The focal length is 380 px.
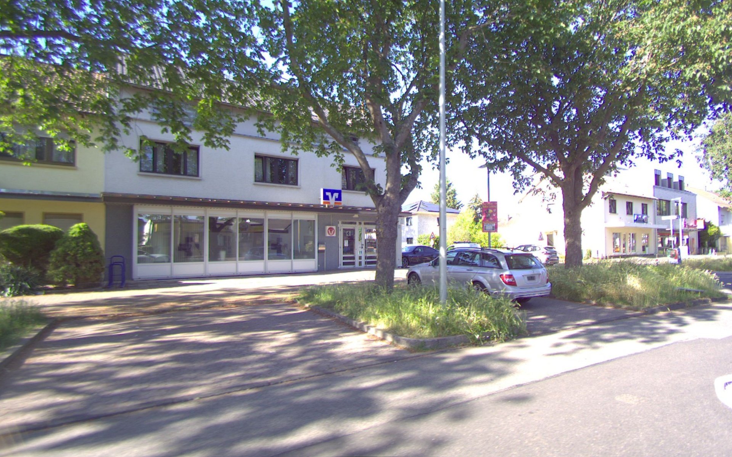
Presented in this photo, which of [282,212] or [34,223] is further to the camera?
[282,212]

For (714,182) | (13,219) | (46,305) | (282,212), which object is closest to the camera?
(46,305)

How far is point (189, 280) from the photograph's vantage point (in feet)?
45.2

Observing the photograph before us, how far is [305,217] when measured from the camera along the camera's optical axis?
1827cm

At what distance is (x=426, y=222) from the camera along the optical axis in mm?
51806

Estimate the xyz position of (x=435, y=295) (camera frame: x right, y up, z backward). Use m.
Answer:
(1.34, -1.25, -7.27)

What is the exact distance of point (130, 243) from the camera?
14.3m

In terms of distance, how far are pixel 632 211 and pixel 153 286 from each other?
132ft

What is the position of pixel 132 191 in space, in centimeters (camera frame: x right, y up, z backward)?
(-908, 136, -1468)

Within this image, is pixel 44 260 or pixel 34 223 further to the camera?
pixel 34 223

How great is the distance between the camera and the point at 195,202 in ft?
48.1

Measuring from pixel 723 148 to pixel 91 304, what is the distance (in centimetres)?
3276

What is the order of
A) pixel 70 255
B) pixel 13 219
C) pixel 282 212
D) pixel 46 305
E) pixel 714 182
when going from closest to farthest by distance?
1. pixel 46 305
2. pixel 70 255
3. pixel 13 219
4. pixel 282 212
5. pixel 714 182

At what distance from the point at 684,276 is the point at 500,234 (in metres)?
39.9

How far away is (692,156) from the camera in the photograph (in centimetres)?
2898

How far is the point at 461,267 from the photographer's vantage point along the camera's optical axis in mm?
10059

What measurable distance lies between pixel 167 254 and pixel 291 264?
17.0 feet

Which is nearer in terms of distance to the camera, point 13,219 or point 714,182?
point 13,219

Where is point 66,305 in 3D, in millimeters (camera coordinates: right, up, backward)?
(-7017, -1733, -8852)

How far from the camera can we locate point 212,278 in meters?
14.3

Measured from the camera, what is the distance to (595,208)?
3536 cm

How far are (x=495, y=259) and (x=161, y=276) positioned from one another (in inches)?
494

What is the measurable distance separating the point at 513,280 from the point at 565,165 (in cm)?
597
